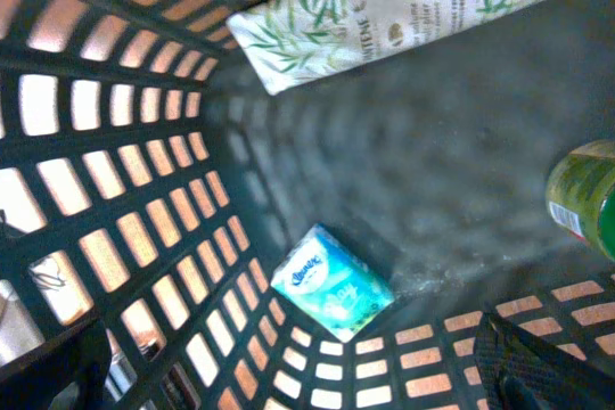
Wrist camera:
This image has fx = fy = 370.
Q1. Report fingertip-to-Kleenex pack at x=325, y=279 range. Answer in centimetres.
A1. approximately 16.4 cm

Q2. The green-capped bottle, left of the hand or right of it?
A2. right

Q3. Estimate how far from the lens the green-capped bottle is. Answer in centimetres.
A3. approximately 19.5 cm

